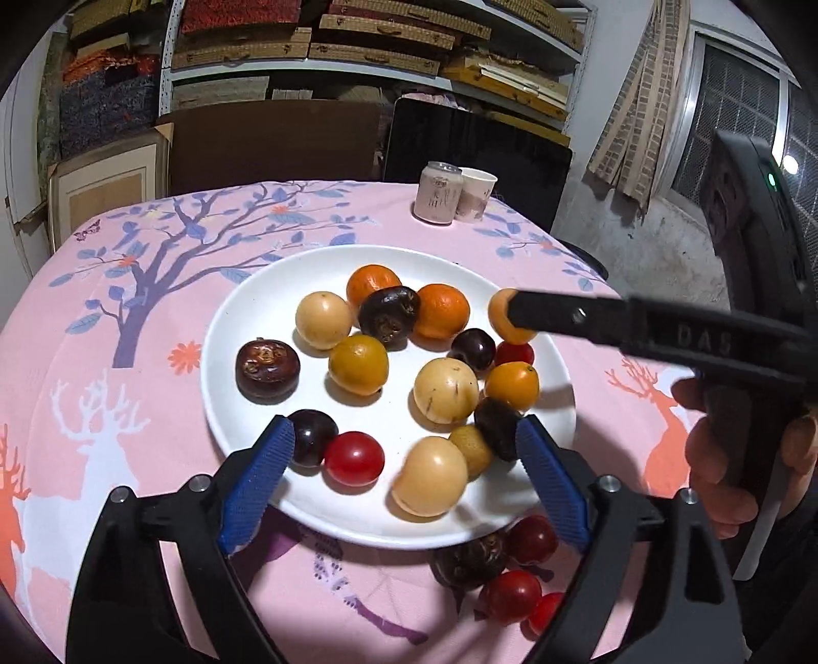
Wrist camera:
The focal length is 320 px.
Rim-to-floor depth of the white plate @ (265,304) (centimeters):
3
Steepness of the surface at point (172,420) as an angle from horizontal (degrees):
0
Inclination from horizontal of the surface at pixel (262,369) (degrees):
14
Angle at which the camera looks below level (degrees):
41
